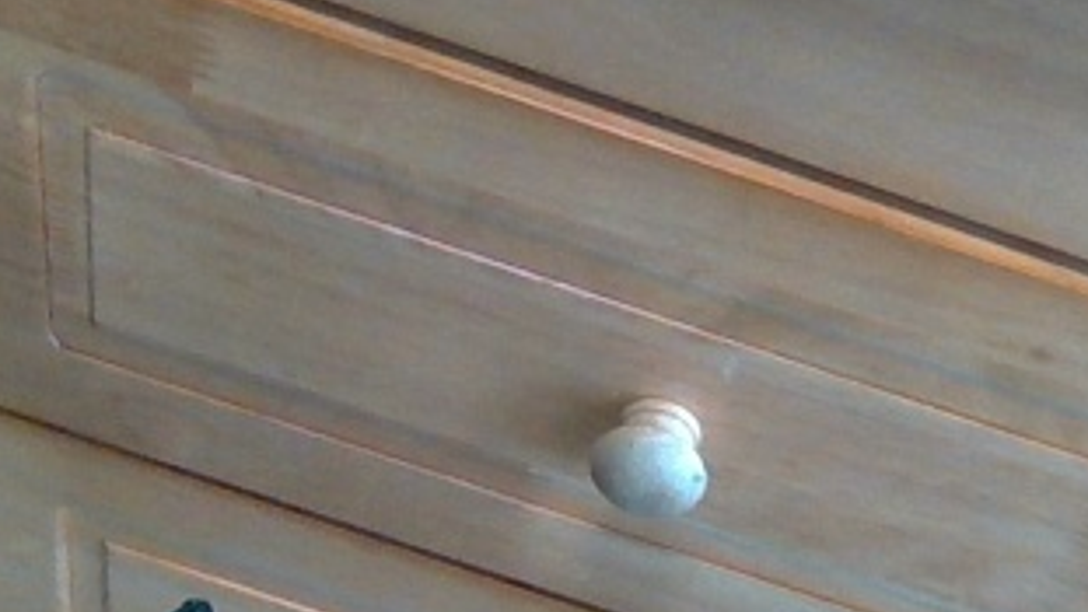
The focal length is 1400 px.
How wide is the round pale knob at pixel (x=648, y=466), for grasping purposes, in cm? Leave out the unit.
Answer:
2.3
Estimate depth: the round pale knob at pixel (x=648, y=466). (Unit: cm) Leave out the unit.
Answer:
29.4
